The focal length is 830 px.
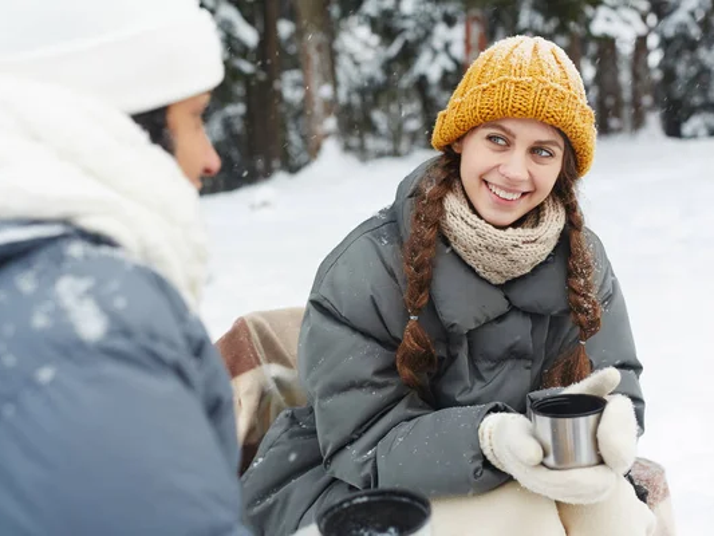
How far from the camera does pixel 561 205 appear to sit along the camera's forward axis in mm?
2709

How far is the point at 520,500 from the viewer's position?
7.26 feet

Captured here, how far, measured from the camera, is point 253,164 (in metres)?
18.0

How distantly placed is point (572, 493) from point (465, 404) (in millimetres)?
496

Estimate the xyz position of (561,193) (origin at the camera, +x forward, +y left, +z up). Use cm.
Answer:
(274, -68, 25)

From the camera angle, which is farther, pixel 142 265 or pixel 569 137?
pixel 569 137

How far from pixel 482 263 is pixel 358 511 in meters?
1.13

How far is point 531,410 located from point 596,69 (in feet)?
55.0

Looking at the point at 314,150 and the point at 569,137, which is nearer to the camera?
the point at 569,137

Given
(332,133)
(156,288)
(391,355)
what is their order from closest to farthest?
1. (156,288)
2. (391,355)
3. (332,133)

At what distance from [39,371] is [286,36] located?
58.7 feet

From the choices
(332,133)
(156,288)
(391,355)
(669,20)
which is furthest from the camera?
(669,20)

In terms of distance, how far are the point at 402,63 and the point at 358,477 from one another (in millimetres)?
13665

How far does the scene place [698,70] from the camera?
18127mm

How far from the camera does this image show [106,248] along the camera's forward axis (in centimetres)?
116

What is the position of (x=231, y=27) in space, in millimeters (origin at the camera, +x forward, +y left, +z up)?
(13081, 1983, 3788)

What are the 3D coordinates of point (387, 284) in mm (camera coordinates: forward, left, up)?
(2459, -91, -50)

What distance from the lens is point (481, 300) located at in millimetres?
2481

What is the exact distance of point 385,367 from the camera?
242 cm

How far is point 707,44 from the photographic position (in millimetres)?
17878

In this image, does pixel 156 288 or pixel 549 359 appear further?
pixel 549 359

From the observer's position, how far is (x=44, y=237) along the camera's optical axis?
3.63ft

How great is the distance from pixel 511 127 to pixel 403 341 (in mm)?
740
